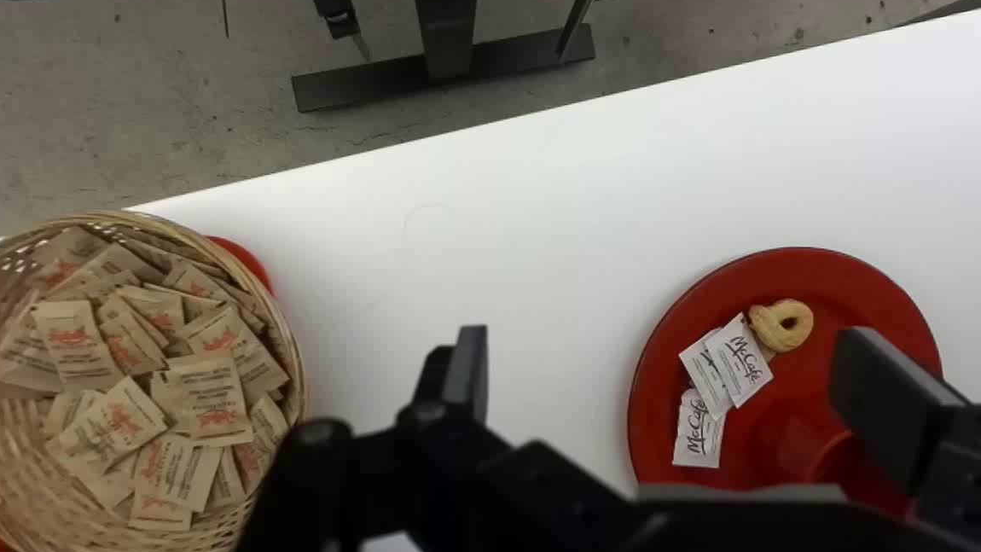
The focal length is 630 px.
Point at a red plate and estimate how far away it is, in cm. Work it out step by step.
Location: (850, 293)
Edge pixels: (629, 450), (892, 281)
Apparent size = √((892 - 629)² + (450 - 281)²) = 313 px
Actual size ≈ 24.6 cm
Depth = focal length · actual size / apparent size = 630 · 24.6 / 313 = 49.5 cm
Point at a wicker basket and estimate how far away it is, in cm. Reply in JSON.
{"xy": [49, 522], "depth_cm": 38.5}
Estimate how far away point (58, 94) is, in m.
1.171
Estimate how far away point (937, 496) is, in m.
0.089
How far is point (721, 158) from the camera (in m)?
0.476
